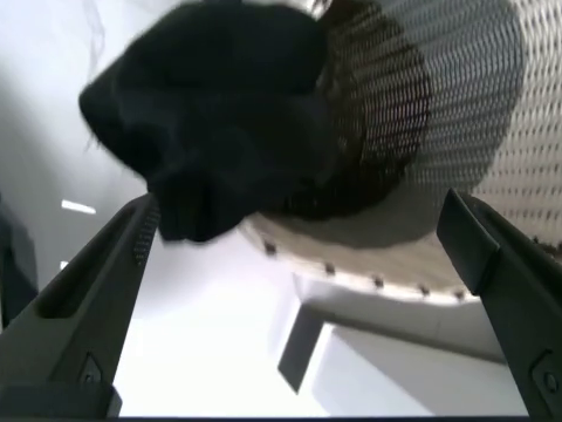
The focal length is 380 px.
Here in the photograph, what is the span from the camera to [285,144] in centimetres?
21.6

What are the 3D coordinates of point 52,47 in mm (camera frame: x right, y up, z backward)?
(-333, 237, -532)

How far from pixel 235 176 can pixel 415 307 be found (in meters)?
0.830

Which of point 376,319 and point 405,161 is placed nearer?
point 405,161

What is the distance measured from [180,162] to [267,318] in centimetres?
59.1

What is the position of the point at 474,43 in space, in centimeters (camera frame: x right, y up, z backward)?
(28.3, 24.6, -56.0)

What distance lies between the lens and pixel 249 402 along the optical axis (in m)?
0.770

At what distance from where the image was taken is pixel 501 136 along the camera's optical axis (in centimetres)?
50.8

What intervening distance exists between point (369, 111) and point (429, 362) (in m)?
0.480

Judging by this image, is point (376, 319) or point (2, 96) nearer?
point (2, 96)

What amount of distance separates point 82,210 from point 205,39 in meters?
0.469

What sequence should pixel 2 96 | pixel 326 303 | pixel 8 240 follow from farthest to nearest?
pixel 326 303, pixel 2 96, pixel 8 240

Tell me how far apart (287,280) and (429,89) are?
1.406ft

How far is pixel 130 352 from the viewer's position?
642mm

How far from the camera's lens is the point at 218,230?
0.745 ft

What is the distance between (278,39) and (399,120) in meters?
0.505

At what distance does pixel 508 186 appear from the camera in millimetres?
443

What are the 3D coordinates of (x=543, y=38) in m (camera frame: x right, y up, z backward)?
(0.343, 0.226, -0.500)

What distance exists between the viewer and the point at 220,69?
0.719 ft

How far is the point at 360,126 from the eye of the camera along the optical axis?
727 mm

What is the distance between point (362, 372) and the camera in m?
0.594

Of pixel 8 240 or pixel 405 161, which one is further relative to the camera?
pixel 405 161

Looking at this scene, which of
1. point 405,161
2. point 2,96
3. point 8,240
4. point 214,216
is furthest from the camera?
point 405,161
